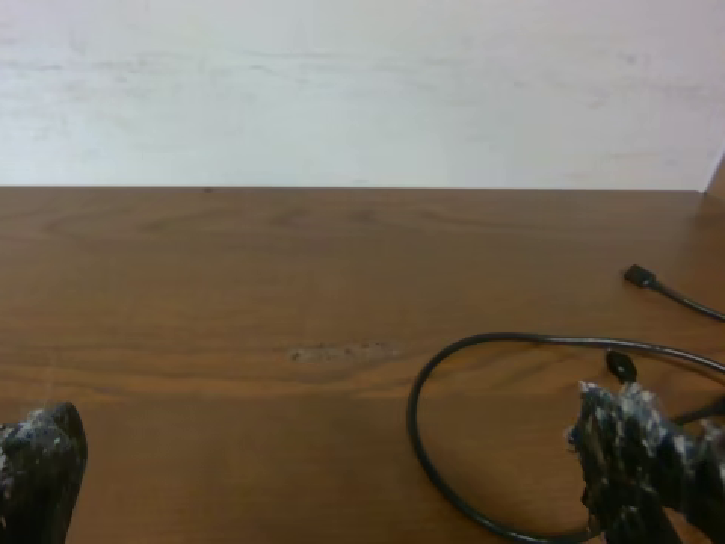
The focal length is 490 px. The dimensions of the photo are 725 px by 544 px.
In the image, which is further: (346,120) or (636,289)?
(346,120)

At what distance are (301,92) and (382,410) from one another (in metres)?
0.385

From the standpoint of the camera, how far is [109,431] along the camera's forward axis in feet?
0.922

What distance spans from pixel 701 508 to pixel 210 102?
569 millimetres

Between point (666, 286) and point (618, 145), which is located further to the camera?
point (618, 145)

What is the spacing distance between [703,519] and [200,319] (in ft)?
1.162

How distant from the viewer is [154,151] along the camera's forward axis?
564 millimetres

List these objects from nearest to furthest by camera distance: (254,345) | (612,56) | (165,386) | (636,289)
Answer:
(165,386) < (254,345) < (636,289) < (612,56)

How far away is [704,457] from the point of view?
75 mm

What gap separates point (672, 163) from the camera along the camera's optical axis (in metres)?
0.667

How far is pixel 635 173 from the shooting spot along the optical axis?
66.6cm

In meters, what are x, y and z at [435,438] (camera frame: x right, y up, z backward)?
(0.044, -0.102, -0.304)

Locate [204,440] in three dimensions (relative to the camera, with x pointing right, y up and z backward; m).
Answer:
(-0.094, -0.100, -0.284)

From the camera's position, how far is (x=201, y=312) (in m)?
0.385

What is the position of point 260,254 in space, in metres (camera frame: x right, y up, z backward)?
(-0.099, 0.017, -0.468)

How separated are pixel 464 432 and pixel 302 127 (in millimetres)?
401

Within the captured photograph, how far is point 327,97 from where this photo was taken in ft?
1.836

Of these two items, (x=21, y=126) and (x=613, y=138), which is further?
(x=613, y=138)

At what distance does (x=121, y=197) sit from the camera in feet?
1.803

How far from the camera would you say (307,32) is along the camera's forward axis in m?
0.521

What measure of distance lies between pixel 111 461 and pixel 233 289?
0.180 m

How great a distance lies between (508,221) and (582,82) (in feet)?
0.616

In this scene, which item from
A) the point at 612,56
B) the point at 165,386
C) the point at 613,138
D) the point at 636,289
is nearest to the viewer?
the point at 165,386
